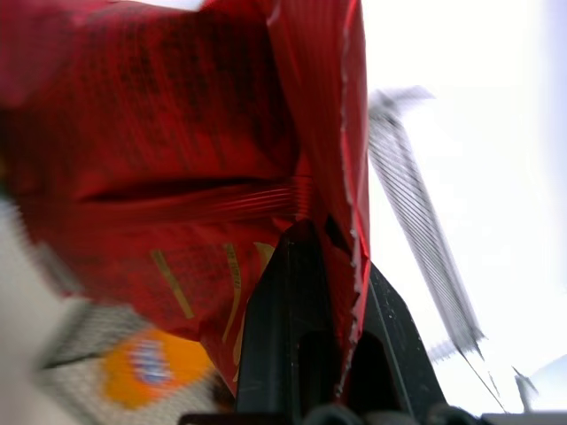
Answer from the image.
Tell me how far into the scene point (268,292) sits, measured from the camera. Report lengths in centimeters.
6.8cm
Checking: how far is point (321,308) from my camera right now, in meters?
0.066m
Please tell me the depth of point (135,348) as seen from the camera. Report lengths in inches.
11.3in
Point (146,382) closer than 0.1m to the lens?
no
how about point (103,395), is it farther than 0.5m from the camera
no
